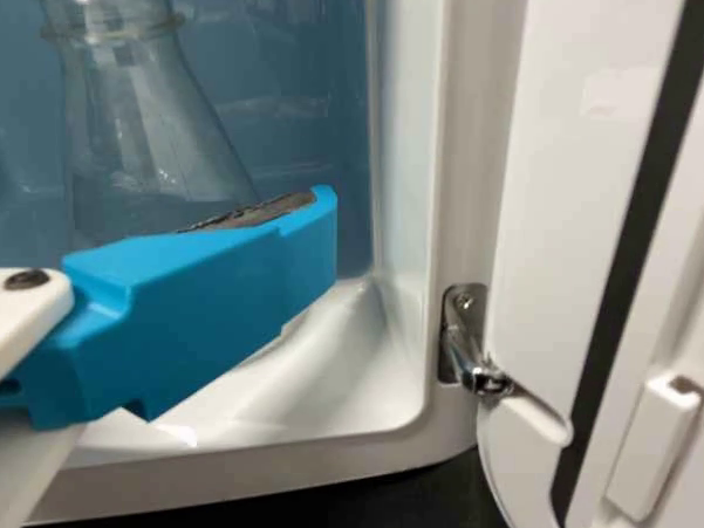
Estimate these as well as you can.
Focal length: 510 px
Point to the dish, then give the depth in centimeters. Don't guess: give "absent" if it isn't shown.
absent
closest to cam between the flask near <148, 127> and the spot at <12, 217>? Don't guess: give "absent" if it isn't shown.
The flask near <148, 127> sits closer.
